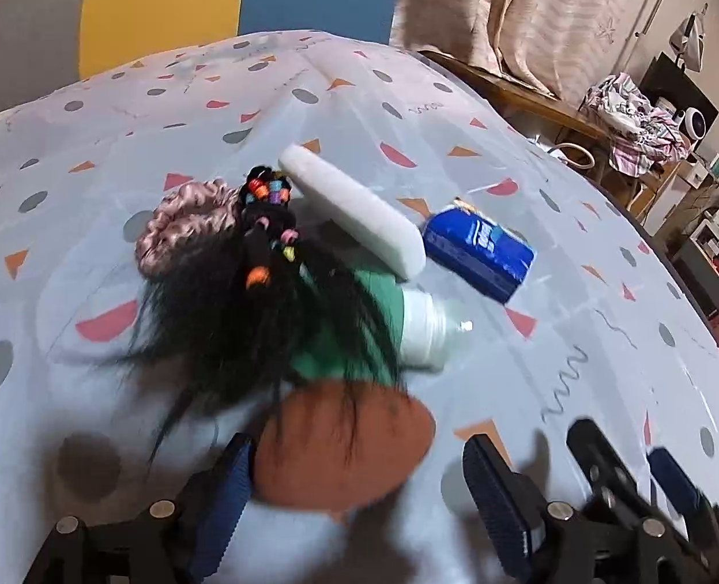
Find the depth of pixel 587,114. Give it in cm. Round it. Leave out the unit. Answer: 117
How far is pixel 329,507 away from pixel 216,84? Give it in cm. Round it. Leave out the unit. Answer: 53
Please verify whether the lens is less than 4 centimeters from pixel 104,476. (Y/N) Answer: N.
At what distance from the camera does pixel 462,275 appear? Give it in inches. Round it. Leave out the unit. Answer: 9
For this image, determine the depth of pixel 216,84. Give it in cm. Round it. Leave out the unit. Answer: 42
